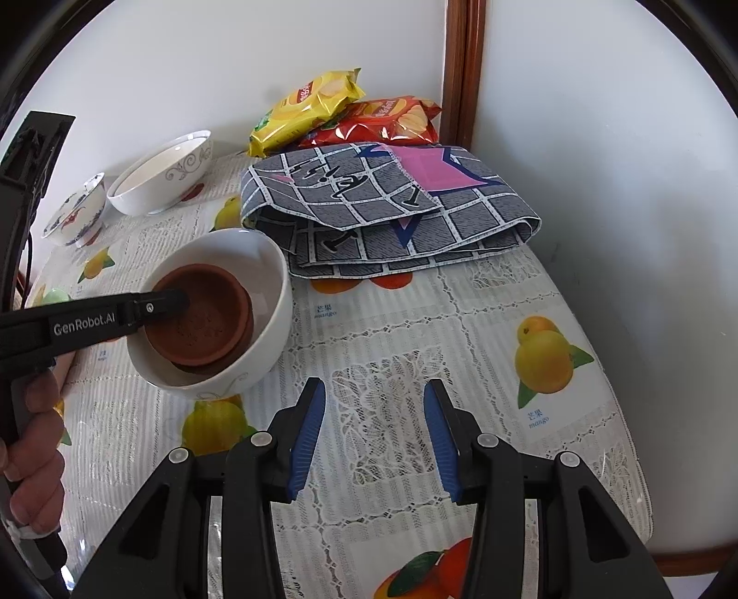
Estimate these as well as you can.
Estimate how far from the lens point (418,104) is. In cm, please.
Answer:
29.5
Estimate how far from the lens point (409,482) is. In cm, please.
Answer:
14.5
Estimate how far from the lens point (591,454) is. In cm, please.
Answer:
14.0
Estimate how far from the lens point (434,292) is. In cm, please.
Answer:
22.2
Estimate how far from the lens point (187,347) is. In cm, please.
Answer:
14.6
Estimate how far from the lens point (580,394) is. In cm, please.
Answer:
16.6
